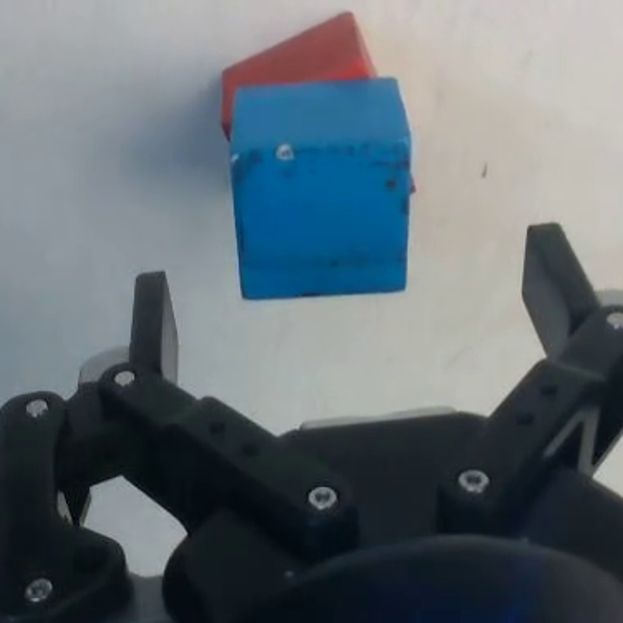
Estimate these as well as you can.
Q: Hey, the place where the red cube near (292,67) is: how would the blue cube near (322,186) have to move to get there, in the camera's left/right, up/down and forward/back? Measure in cm. A rough figure will do.
A: 0 centimetres to the left, then 5 centimetres up, then 5 centimetres forward
Q: From what you can see, is the blue cube near (322,186) narrow enough to fit between fingers opened to 10 centimetres? Yes or no?
A: Yes
